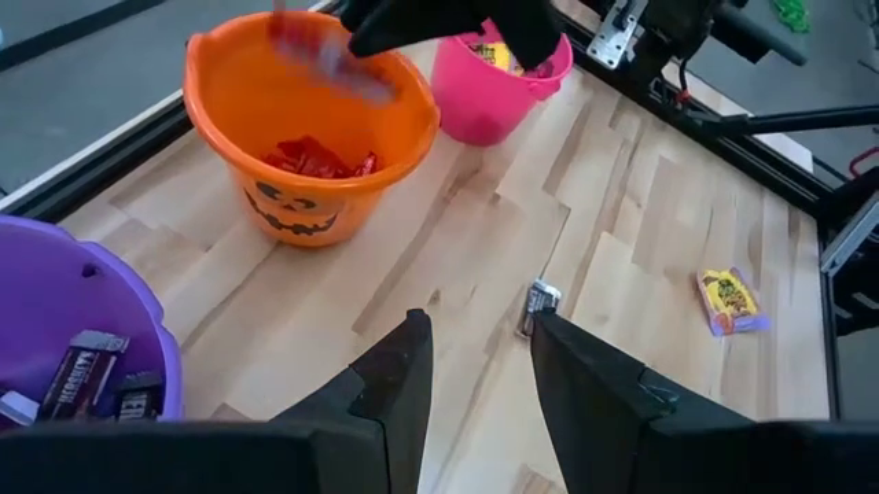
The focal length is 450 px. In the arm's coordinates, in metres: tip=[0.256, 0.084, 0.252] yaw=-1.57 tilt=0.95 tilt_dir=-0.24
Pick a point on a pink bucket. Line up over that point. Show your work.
Pink bucket: at (486, 98)
Going straight down, the gripper lands at: (346, 461)
Error right in the picture ≈ 0.092 m
Error up in the picture ≈ 0.327 m
Picture right, in the arm's axes = (cos(yaw), sin(yaw)) = (cos(-1.57), sin(-1.57)) = (0.001, -1.000)
Picture up, in the arm's axes = (-sin(yaw), cos(yaw)) = (1.000, 0.001)
Move = error right * picture right + error up * picture up = 0.092 * (0.001, -1.000) + 0.327 * (1.000, 0.001) = (0.327, -0.092) m
Goal = tip + move = (0.256, 0.084) + (0.327, -0.092) = (0.583, -0.008) m
Distance to move = sqrt(0.327^2 + (-0.092)^2) = 0.340 m
Already lined up (within 0.02 m)? 0.340 >= 0.02, so no
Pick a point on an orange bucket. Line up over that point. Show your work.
Orange bucket: at (261, 102)
Going straight down, the gripper lands at: (346, 461)
Error right in the picture ≈ -0.108 m
Error up in the picture ≈ 0.252 m
Picture right, in the arm's axes = (cos(yaw), sin(yaw)) = (cos(-1.57), sin(-1.57)) = (0.001, -1.000)
Picture up, in the arm's axes = (-sin(yaw), cos(yaw)) = (1.000, 0.001)
Move = error right * picture right + error up * picture up = -0.108 * (0.001, -1.000) + 0.252 * (1.000, 0.001) = (0.252, 0.108) m
Goal = tip + move = (0.256, 0.084) + (0.252, 0.108) = (0.508, 0.192) m
Distance to move = sqrt(0.252^2 + 0.108^2) = 0.274 m
Already lined up (within 0.02 m)? 0.274 >= 0.02, so no
